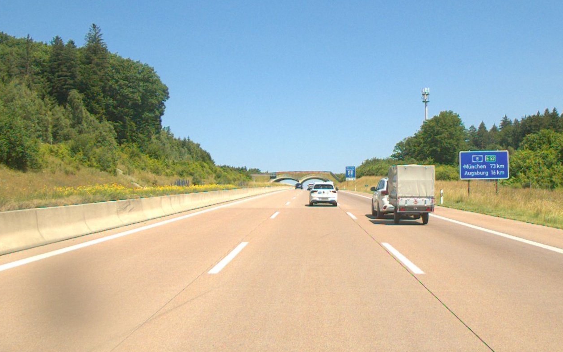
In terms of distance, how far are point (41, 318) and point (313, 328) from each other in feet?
10.2

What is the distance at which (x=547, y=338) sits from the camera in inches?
276

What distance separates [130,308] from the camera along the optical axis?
8885 millimetres

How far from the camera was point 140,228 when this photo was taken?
76.3 ft

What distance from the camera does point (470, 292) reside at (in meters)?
10.0

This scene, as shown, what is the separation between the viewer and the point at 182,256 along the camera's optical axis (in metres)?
14.8

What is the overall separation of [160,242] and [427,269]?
7931 mm

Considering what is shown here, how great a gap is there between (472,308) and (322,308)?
73.5 inches

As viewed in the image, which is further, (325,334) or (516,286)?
(516,286)

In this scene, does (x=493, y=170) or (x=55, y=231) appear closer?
(x=55, y=231)

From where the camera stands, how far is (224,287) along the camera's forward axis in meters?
10.6

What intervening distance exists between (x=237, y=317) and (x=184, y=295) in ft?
5.85

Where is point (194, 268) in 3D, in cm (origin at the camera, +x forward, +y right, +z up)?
(1289, -154, -155)

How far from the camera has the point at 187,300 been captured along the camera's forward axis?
943 cm

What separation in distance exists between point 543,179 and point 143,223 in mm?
58937

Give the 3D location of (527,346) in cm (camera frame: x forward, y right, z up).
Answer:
(673, 234, -154)

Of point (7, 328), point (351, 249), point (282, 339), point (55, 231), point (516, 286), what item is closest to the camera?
point (282, 339)

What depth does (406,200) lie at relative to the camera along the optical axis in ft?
79.9

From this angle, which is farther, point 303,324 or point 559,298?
point 559,298

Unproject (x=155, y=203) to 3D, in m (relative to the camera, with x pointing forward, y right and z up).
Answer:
(30.24, -5.18, -1.09)

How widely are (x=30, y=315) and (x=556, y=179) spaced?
65.9 m

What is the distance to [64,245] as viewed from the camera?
57.0 ft

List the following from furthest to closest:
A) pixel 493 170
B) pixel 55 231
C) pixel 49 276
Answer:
pixel 493 170 > pixel 55 231 > pixel 49 276
